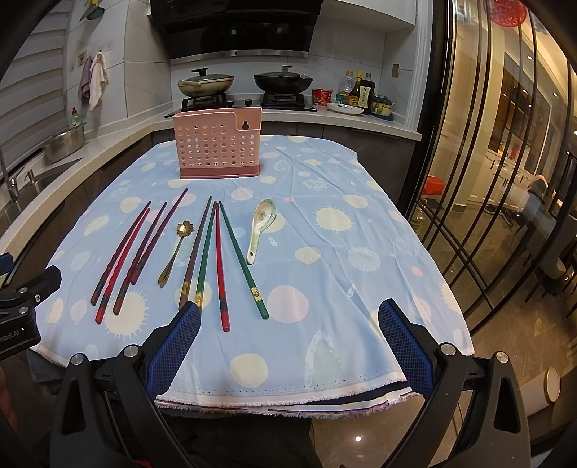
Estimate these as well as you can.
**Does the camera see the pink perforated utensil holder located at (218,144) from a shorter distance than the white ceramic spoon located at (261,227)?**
no

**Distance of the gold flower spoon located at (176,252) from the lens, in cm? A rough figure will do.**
about 28 centimetres

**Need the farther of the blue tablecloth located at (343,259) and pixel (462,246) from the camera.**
pixel (462,246)

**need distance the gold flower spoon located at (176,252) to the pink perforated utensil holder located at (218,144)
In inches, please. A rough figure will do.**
about 10 inches

